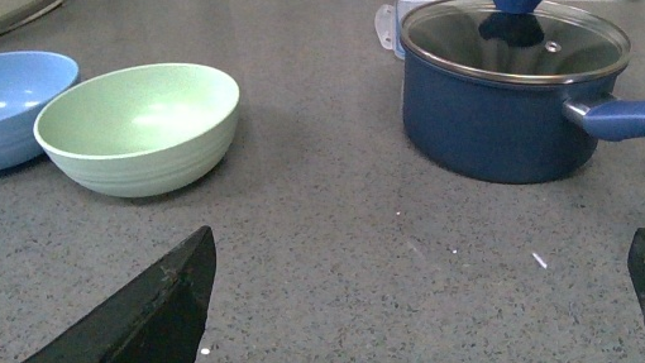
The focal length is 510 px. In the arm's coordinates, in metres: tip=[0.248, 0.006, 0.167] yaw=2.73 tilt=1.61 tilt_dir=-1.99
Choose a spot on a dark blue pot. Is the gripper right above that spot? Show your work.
Dark blue pot: pixel (510, 115)
Spot straight below the gripper: below the picture
Gap right in the picture ≈ 0.082 m
Gap up in the picture ≈ 0.220 m
Picture right, in the arm's axes = (cos(yaw), sin(yaw)) = (cos(2.73), sin(2.73)) = (-0.916, 0.400)
Picture up, in the arm's axes = (-sin(yaw), cos(yaw)) = (-0.400, -0.916)
Move = gap right · picture right + gap up · picture up = 0.082 · (-0.916, 0.400) + 0.220 · (-0.400, -0.916) = (-0.163, -0.169) m
Goal = tip + move = (0.248, 0.006) + (-0.163, -0.169) = (0.085, -0.163) m
Distance to move = √((-0.163)² + (-0.169)²) = 0.235 m
Lined up (within 0.02 m)? 0.235 ≥ 0.02, so no
